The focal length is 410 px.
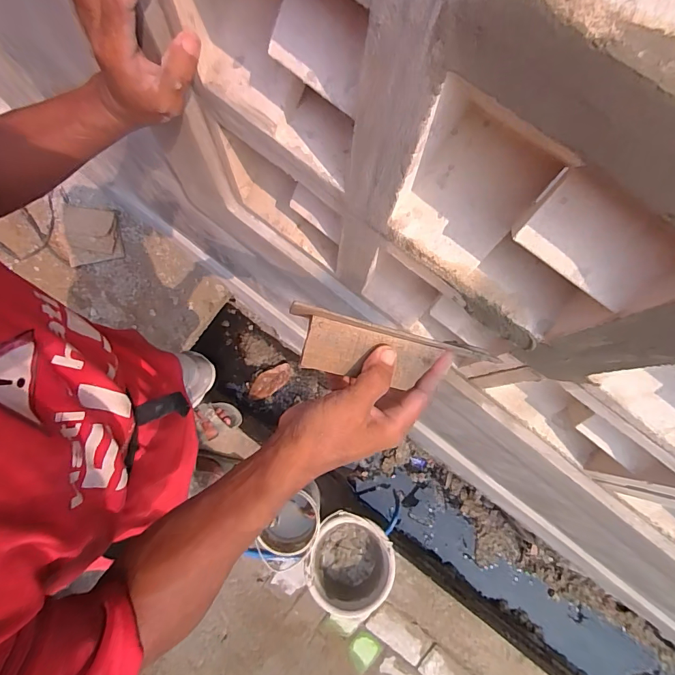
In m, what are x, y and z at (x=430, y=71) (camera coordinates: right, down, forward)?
(0.044, -0.126, 0.192)

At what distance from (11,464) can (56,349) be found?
97 mm

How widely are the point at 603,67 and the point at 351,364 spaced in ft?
0.722

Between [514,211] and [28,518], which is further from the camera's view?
[514,211]

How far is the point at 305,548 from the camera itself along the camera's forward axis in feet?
3.539

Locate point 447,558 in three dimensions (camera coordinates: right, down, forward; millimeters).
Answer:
(420, 844, 1548)

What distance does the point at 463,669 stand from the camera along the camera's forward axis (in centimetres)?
119.1

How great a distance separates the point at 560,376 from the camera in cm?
35.2

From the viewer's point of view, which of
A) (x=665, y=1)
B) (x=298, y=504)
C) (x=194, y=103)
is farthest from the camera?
(x=298, y=504)

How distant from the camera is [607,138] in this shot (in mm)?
162

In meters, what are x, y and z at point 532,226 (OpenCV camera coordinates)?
(0.119, -0.068, 0.248)

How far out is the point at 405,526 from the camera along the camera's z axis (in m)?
1.574

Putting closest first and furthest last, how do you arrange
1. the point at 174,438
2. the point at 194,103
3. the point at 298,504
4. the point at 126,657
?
the point at 126,657
the point at 194,103
the point at 174,438
the point at 298,504

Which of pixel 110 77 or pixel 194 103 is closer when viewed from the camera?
pixel 110 77

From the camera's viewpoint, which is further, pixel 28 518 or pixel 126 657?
pixel 126 657

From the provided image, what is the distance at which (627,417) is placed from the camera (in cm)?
33.4

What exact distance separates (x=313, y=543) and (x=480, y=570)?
83.0 centimetres

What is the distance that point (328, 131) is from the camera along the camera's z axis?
1.141 feet

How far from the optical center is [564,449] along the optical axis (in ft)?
1.682

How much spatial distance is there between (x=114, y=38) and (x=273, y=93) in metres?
0.114

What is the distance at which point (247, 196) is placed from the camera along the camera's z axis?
53.5cm

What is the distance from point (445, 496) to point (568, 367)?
1.405 metres

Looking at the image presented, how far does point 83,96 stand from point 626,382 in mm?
505
